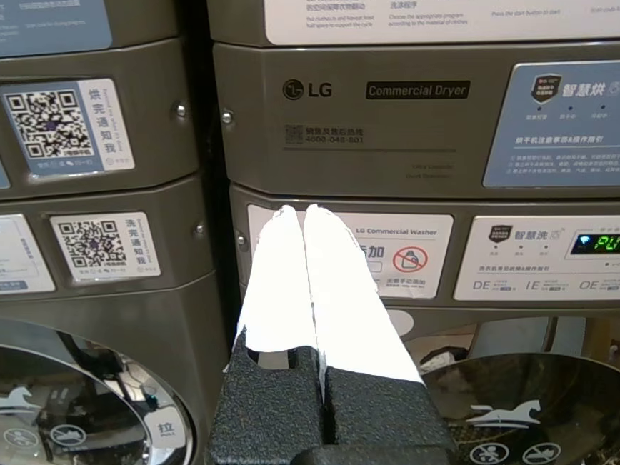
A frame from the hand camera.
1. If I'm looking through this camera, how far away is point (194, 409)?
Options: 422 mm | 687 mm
687 mm
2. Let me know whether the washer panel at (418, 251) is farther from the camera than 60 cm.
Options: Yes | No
No
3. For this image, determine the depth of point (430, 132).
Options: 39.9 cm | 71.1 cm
39.9 cm
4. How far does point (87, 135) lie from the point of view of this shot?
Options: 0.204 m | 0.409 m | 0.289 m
0.409 m
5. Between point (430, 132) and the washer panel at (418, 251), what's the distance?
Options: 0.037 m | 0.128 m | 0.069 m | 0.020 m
0.128 m
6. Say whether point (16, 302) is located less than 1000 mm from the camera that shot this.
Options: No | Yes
Yes
